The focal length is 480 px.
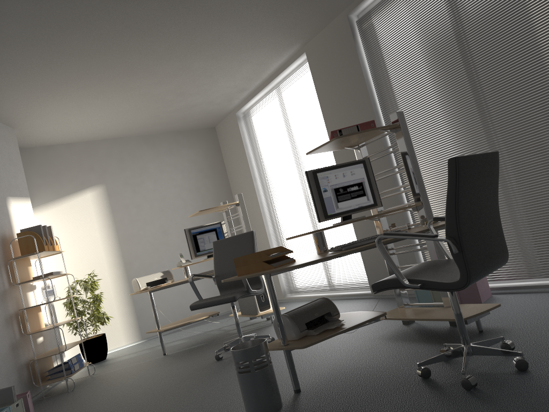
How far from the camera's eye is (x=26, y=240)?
4846mm

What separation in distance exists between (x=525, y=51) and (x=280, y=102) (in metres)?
3.33

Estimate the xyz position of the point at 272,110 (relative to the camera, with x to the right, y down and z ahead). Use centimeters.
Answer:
(-3, -130, 647)

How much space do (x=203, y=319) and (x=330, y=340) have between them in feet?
6.37

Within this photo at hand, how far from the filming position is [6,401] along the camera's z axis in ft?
12.2

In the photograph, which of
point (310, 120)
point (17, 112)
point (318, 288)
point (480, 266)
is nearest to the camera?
point (480, 266)

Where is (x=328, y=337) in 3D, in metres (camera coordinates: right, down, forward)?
(0.31, 0.76, 2.74)

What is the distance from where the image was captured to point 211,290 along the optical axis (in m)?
7.37

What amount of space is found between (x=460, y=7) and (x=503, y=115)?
0.95m

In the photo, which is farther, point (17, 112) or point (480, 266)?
point (17, 112)

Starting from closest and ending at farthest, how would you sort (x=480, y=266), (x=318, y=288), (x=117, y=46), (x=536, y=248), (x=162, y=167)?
(x=480, y=266), (x=536, y=248), (x=117, y=46), (x=318, y=288), (x=162, y=167)

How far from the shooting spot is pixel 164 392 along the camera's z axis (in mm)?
3588

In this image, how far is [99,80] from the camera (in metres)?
5.00

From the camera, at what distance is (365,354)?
126 inches

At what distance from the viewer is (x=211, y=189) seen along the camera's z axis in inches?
303

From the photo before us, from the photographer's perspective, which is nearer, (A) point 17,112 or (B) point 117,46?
(B) point 117,46

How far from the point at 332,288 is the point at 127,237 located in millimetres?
3063

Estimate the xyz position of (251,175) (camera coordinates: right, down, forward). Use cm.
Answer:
(-34, -47, 718)

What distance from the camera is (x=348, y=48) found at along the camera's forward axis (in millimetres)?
4923

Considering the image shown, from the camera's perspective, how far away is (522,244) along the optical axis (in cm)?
376

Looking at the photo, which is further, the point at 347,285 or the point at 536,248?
the point at 347,285

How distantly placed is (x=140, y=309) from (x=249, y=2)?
4.51 metres

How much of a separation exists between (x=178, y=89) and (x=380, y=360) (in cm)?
416
